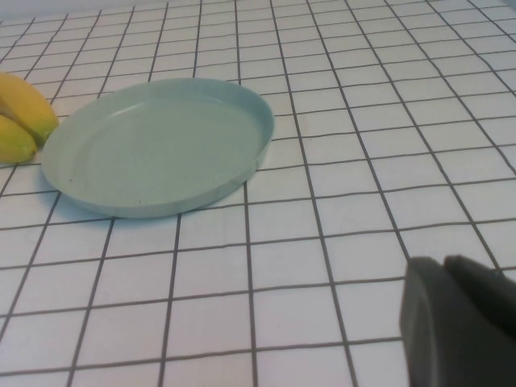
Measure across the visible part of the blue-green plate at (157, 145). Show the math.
True size ~ 19.5 cm
Opposite edges: (42, 171), (273, 127)
Apparent size = sqrt((273 - 42)**2 + (171 - 127)**2) = 235 px
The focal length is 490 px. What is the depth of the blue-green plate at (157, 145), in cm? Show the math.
Depth = focal length * true size / apparent size = 490 * 19.5 / 235 = 40.7 cm
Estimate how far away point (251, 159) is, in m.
0.414
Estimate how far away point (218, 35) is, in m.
0.662
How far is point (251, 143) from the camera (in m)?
0.431
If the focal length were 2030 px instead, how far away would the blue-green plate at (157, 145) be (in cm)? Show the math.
Depth = focal length * true size / apparent size = 2030 * 19.5 / 235 = 168.4 cm
